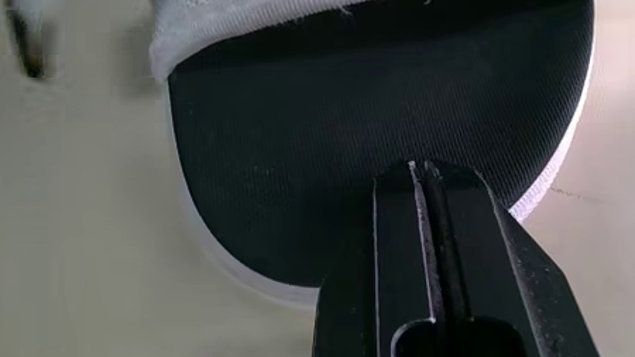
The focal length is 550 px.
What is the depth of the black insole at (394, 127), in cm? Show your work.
True span ≈ 8.4 cm
Opposite edges: (188, 187), (584, 72)
Span in the image = sqrt((584 - 188)^2 + (187 - 72)^2) = 412 px
Distance from the camera = focal length * true span / span in the image = 550 * 8.4 / 412 = 11.2 cm
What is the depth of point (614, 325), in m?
0.099
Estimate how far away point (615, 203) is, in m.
0.105
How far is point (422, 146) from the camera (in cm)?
10.8
